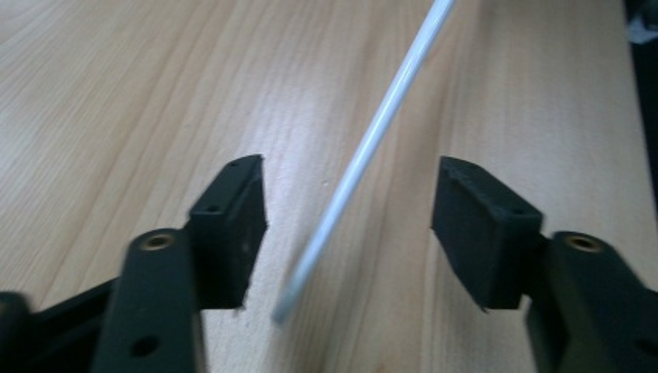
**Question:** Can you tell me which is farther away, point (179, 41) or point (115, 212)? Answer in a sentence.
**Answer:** As for point (179, 41) and point (115, 212), the farther away is point (179, 41).

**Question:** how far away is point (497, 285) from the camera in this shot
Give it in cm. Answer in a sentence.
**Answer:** Seen from the camera, point (497, 285) lies at a depth of 7.7 cm.

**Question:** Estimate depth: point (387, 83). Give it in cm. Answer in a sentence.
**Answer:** The camera is separated from point (387, 83) by 16.6 cm.

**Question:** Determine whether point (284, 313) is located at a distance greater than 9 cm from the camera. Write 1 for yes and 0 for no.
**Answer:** 1

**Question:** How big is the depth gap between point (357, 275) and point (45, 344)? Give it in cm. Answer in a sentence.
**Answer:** Seen from the camera, point (357, 275) lies further off than point (45, 344) by about 6.8 cm.

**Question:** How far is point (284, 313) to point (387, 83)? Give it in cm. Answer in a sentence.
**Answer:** The distance of point (284, 313) from point (387, 83) is about 11.5 cm.

